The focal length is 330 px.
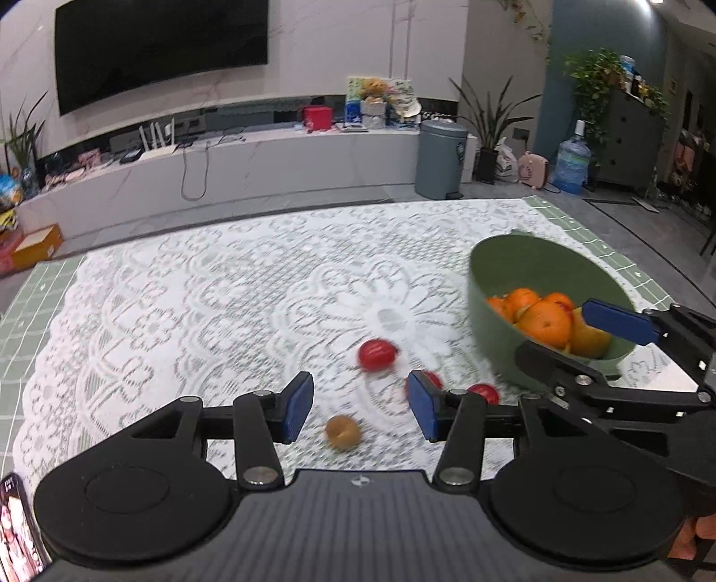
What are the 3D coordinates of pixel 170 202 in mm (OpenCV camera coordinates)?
(-973, -494, 1473)

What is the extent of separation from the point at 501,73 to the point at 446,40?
47.4 cm

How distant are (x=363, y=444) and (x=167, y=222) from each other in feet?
5.315

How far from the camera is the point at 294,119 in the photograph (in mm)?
1699

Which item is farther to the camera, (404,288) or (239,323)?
(404,288)

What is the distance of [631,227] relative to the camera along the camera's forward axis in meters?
1.785

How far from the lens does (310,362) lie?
313mm

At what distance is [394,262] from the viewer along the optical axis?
45.0 cm

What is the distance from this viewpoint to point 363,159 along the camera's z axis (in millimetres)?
1678

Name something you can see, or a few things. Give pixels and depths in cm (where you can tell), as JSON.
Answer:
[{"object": "lace cloth", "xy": [188, 314]}, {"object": "green bowl", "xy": [492, 314], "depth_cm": 25.5}, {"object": "yellowish fruit", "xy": [591, 338], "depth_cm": 27.0}]

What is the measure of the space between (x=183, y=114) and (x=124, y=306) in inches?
63.57

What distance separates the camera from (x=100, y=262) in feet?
1.432

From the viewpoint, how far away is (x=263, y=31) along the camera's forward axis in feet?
4.004

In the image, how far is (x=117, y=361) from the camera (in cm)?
28.9

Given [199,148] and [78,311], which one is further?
[199,148]

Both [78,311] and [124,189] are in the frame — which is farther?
[124,189]

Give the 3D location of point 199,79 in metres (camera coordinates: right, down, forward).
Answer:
(-0.846, -1.160, 1.334)

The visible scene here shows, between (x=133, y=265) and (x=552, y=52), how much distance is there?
9.211 ft
